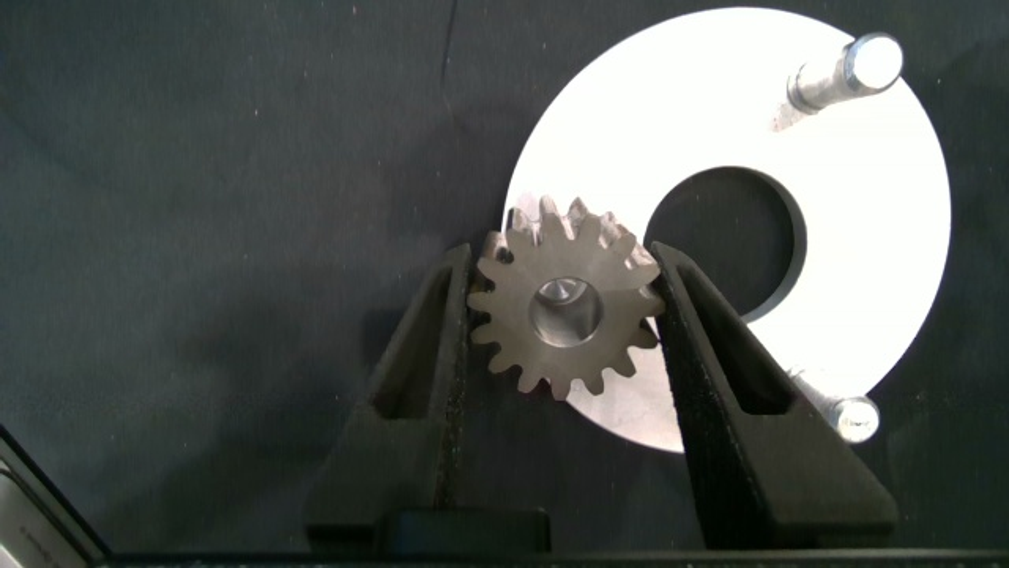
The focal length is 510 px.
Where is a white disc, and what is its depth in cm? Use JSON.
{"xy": [670, 111], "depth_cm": 14.8}
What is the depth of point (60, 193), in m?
0.164
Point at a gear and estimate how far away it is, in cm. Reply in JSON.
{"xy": [569, 269], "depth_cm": 10.4}
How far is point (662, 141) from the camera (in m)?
0.150
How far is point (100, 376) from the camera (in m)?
0.177
